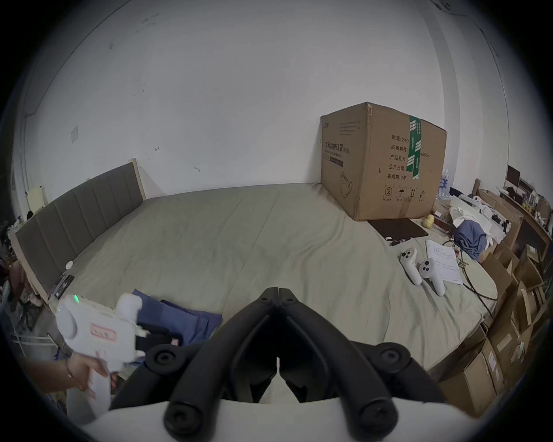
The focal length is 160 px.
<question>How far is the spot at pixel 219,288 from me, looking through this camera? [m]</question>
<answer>0.377</answer>
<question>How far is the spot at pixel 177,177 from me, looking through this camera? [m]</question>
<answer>1.111</answer>
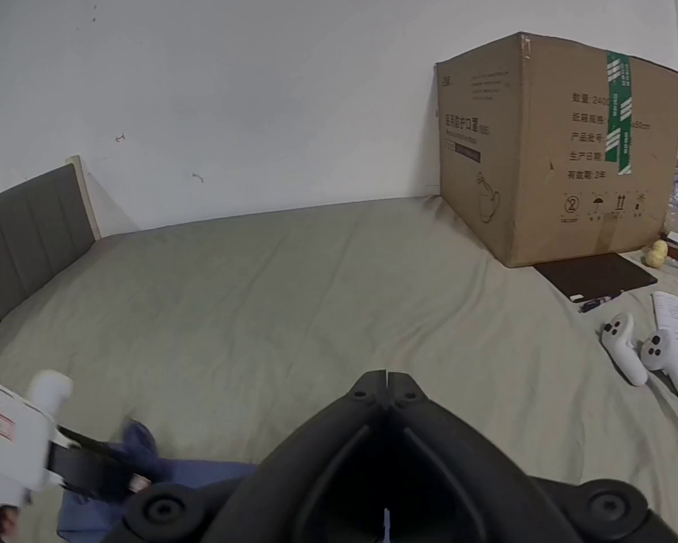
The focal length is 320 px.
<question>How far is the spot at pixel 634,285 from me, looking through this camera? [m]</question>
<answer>0.488</answer>
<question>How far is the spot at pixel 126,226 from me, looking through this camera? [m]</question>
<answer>1.230</answer>
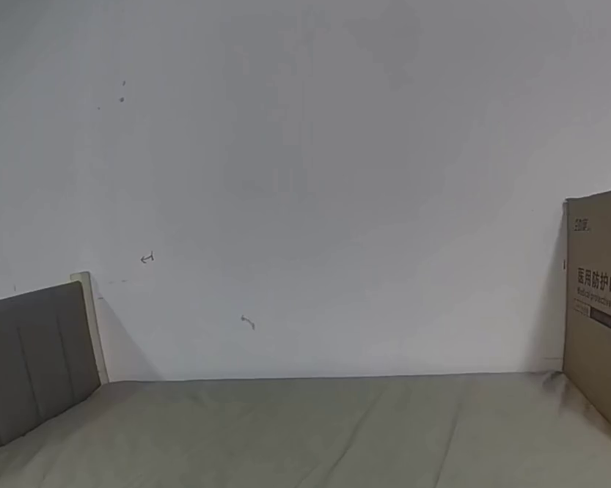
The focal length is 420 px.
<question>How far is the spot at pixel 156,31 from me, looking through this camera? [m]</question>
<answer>1.303</answer>
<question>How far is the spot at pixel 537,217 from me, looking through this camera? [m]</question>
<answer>1.011</answer>
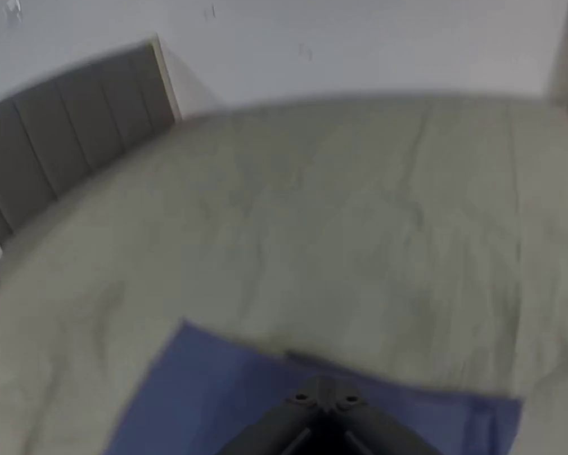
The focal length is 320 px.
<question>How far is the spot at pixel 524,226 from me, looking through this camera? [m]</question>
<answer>0.289</answer>
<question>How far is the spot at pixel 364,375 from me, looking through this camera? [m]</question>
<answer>0.205</answer>
